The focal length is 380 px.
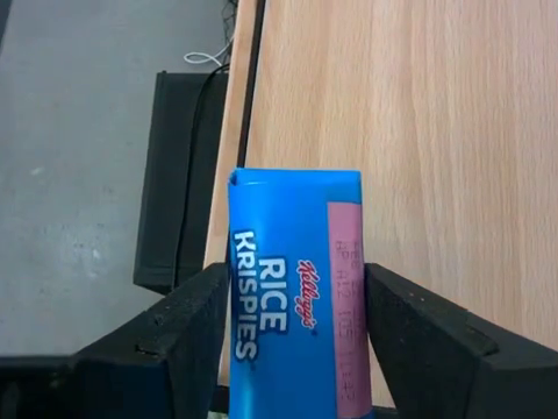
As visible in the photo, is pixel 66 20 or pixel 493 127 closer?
pixel 493 127

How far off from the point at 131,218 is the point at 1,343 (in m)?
0.571

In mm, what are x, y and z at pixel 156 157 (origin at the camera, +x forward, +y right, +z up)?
(766, -253, 106)

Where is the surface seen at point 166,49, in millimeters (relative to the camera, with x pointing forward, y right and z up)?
(1348, -408, 580)

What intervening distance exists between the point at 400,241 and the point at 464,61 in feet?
0.420

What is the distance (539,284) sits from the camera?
0.221 meters

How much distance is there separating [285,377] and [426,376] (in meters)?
0.035

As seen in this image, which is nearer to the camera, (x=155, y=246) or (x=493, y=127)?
(x=493, y=127)

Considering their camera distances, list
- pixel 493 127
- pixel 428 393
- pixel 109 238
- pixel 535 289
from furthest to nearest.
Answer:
pixel 109 238
pixel 493 127
pixel 535 289
pixel 428 393

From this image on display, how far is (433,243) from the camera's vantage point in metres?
0.227

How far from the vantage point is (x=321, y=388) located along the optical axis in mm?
92

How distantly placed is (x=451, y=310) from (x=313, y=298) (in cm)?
3.3

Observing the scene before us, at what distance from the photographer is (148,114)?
1.296m

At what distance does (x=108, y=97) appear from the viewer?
131.4 cm

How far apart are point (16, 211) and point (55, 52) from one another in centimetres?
60.5

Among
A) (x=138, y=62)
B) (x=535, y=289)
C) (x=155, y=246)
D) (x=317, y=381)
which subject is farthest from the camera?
(x=138, y=62)

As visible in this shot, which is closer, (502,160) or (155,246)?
(502,160)

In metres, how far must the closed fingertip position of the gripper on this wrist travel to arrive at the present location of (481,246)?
0.163

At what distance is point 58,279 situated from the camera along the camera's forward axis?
3.883 feet

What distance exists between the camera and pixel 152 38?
1.357 m

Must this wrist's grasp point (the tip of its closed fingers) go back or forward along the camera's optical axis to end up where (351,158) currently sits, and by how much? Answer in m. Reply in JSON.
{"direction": "forward", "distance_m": 0.128}

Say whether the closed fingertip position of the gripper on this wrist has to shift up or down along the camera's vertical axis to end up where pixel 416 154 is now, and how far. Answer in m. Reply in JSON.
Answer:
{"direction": "up", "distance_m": 0.054}

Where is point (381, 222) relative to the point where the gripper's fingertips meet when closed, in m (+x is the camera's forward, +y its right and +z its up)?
(0.120, 0.057, 0.012)

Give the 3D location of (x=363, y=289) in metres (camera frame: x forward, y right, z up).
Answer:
(0.103, 0.023, -0.022)

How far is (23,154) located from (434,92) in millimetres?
1438

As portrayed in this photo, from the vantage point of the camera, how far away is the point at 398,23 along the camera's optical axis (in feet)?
0.844

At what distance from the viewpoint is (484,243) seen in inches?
8.91
